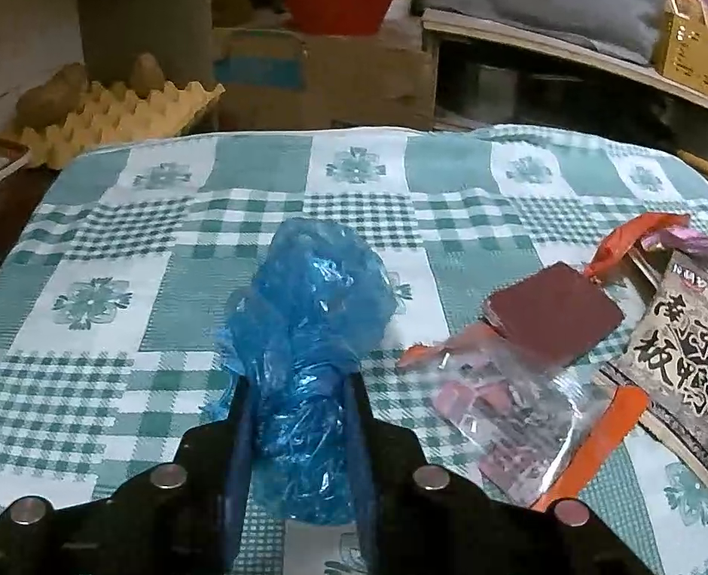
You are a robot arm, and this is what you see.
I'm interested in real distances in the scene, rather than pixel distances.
point-to-point distance pixel <280, 528>–pixel <299, 372> ... 8 cm
distance from pixel <153, 221> to pixel <102, 568> ... 28 cm
pixel <63, 318> to pixel <70, 453> dist ... 9 cm
